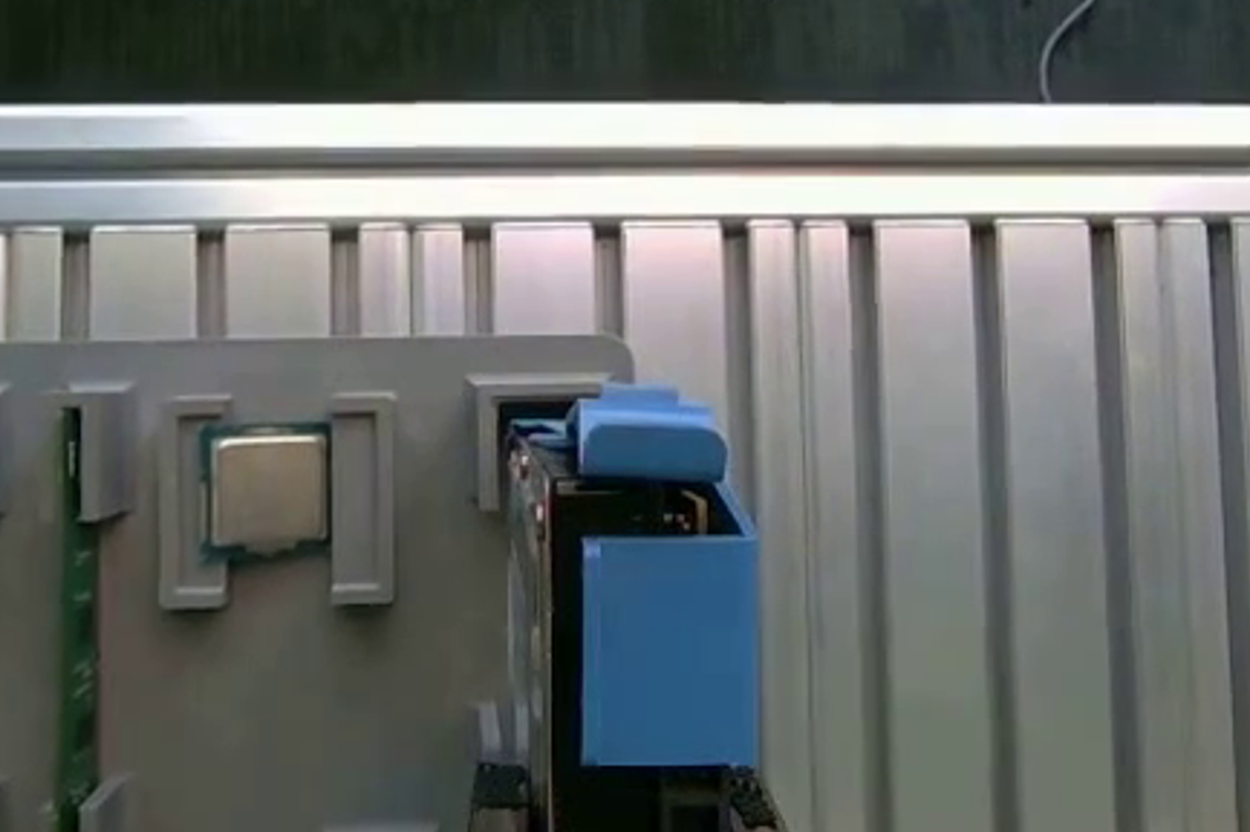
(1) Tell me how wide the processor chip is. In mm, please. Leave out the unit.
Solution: 32
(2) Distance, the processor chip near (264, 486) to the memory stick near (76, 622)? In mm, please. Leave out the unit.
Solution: 60
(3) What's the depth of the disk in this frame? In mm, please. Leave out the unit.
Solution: 125
